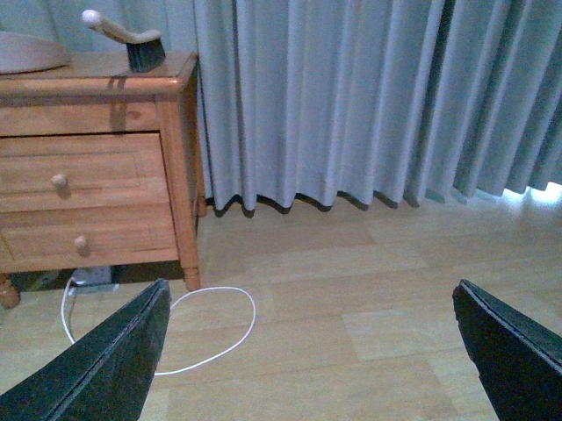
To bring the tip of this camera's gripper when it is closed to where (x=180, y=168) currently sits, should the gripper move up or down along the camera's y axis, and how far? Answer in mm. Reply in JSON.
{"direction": "up", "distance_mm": 111}

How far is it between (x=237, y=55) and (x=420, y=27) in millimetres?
476

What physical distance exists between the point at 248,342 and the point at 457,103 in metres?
0.859

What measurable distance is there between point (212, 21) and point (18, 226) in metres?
0.632

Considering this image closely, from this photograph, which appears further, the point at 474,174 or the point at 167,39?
the point at 474,174

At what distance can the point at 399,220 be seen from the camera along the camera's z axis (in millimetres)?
1173

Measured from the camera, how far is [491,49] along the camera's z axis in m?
0.922

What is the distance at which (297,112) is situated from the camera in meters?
0.951

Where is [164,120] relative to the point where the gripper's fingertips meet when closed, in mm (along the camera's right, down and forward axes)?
(-217, -191, 527)

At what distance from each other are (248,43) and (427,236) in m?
0.772

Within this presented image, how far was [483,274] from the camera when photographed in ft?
3.149

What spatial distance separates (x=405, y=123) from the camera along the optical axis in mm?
1006

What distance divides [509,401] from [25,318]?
3.104ft

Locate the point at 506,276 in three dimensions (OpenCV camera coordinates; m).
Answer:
(0.618, 0.172, 0.951)

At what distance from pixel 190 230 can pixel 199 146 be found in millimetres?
332

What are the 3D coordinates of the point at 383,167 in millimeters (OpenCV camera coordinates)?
(321, -146, 1098)

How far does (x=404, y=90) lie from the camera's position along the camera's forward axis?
0.969m

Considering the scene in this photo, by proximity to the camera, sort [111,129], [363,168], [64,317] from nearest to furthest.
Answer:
[111,129]
[64,317]
[363,168]

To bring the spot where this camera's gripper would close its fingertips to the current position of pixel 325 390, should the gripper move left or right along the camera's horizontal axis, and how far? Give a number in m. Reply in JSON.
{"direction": "right", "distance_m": 0.077}

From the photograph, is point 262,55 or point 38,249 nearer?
point 38,249

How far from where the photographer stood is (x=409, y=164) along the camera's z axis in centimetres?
111.3

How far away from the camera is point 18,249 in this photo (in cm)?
72.5

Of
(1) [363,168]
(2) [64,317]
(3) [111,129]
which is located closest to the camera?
(3) [111,129]

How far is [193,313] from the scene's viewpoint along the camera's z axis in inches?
32.55

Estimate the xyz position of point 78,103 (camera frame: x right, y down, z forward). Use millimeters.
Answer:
(-350, -192, 598)

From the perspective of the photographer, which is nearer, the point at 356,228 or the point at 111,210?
the point at 111,210

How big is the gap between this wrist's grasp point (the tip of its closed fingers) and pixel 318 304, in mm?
792
